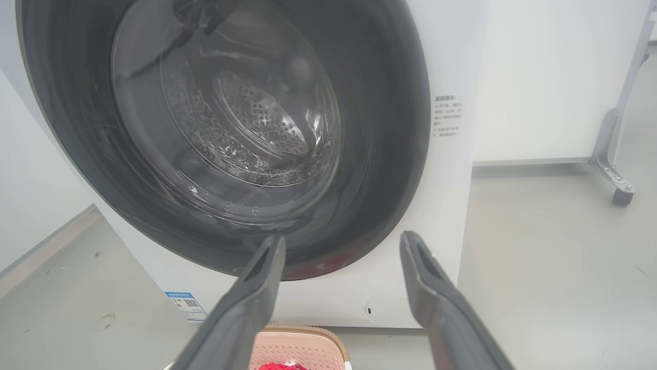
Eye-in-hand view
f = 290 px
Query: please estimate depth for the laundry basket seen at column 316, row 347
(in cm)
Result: About 47.4 centimeters
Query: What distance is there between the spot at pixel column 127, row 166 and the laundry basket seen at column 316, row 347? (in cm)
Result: About 40.4 centimeters
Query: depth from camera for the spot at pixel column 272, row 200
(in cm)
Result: About 46.8 centimeters
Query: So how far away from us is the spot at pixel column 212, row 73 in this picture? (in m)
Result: About 0.386 meters
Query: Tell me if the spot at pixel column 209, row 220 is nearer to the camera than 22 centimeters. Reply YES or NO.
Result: NO
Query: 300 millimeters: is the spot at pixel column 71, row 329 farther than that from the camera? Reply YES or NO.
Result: YES
